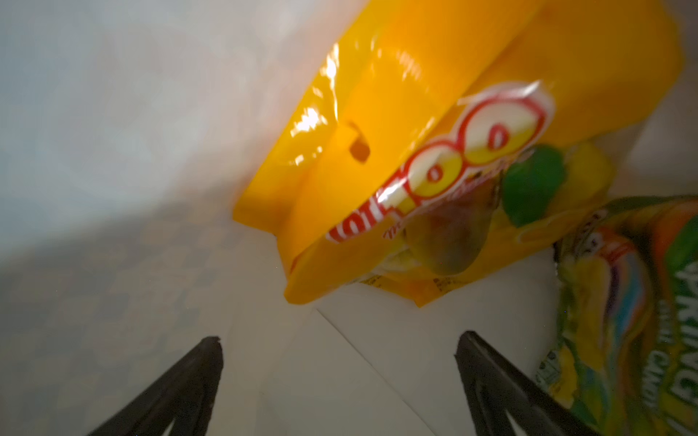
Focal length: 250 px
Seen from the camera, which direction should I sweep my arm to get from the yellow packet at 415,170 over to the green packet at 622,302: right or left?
right
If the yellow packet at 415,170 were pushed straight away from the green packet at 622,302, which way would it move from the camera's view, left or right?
left
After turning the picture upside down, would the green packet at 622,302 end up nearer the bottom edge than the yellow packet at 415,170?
no
